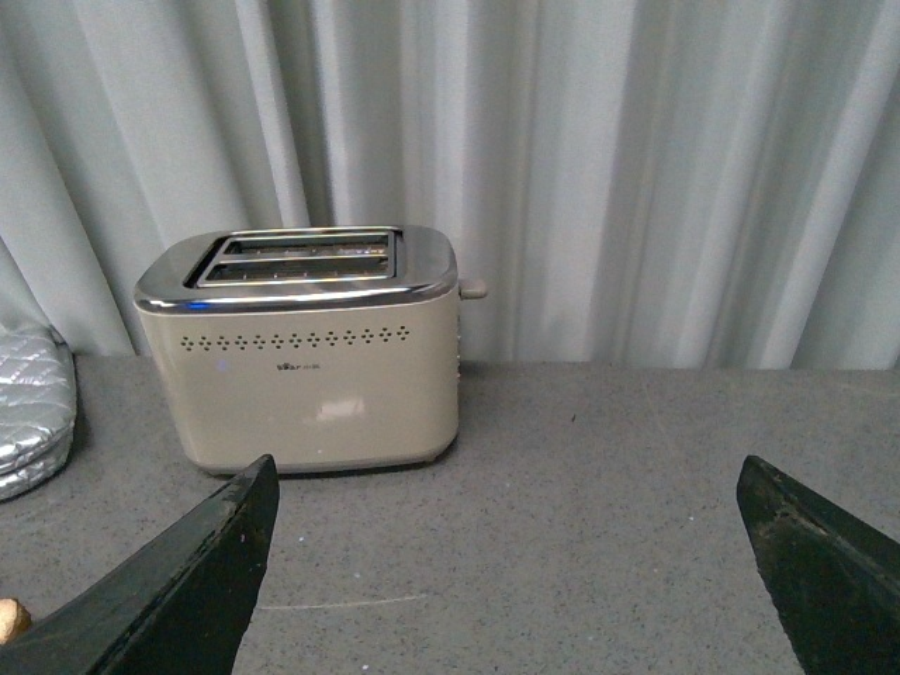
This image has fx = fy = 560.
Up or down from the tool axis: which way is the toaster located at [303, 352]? down
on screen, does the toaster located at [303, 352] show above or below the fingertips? above
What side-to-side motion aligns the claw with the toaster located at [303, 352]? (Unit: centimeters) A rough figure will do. left: 12cm
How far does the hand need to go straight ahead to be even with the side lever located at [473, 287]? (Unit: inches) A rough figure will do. 16in
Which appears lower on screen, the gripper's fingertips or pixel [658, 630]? pixel [658, 630]
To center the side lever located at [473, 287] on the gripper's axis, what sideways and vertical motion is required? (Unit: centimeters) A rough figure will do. right: 1cm, down: 15cm
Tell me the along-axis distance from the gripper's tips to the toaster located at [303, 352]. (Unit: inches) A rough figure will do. 11in
